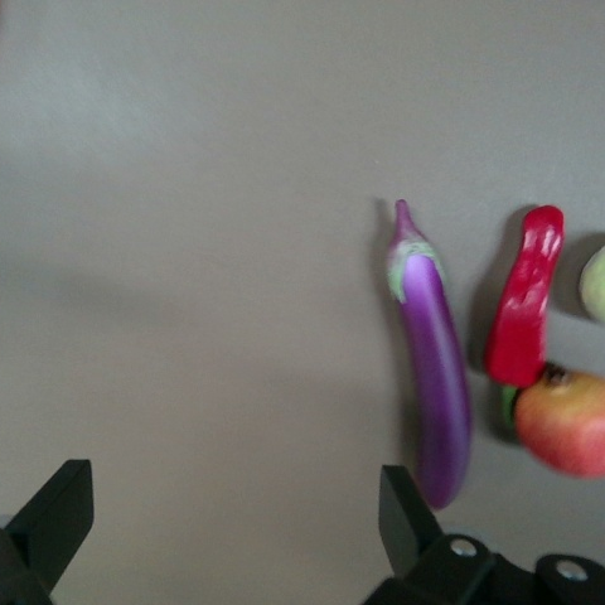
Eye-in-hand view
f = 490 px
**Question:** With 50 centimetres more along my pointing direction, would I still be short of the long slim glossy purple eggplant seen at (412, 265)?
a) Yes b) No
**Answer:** b) No

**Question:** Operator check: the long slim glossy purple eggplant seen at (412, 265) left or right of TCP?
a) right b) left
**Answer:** a) right

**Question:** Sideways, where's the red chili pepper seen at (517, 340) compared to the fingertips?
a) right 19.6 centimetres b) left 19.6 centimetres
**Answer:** a) right 19.6 centimetres

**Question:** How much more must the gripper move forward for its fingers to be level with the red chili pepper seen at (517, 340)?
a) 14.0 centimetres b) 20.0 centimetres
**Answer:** b) 20.0 centimetres

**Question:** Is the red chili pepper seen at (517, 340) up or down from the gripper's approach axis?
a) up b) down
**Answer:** a) up

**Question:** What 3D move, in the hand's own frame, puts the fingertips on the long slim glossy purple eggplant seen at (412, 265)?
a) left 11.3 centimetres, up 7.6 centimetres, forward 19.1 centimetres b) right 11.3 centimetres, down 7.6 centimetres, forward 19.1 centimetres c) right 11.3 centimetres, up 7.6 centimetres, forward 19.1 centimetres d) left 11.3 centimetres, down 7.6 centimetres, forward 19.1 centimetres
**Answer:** c) right 11.3 centimetres, up 7.6 centimetres, forward 19.1 centimetres

